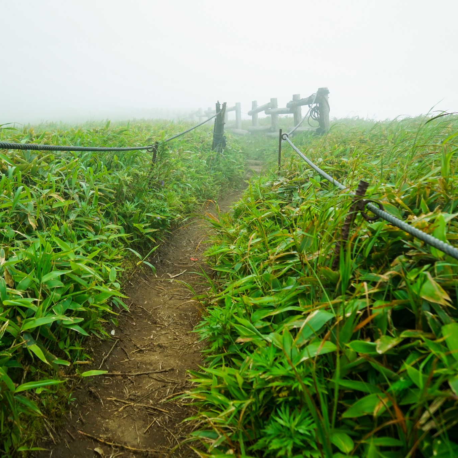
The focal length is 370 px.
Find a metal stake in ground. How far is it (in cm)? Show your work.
Location: (350, 219)
Endpoints: (332, 268), (365, 181)
Span in pixels = √((365 − 332)² + (268 − 181)²) = 93 px
Actual span ≈ 52.4 cm
Depth = focal length × actual span / span in pixels = 370 × 52.4 / 93 = 208.5 cm
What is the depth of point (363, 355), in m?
1.839
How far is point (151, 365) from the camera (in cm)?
251.5
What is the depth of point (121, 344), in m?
2.636
